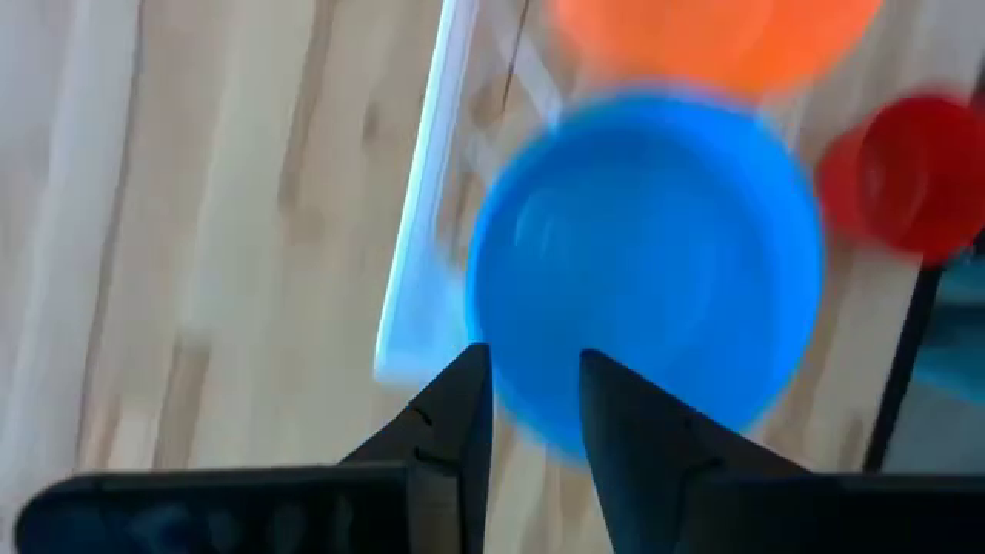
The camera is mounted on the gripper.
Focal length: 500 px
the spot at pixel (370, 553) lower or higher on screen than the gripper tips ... Lower.
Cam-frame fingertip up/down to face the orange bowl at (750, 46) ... Up.
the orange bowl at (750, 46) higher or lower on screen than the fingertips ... Higher.
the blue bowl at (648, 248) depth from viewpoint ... 0.191 m.
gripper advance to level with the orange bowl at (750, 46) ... 0.111 m.
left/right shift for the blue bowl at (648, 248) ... 0.048 m to the right.
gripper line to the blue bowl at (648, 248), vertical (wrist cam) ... 0.002 m up.
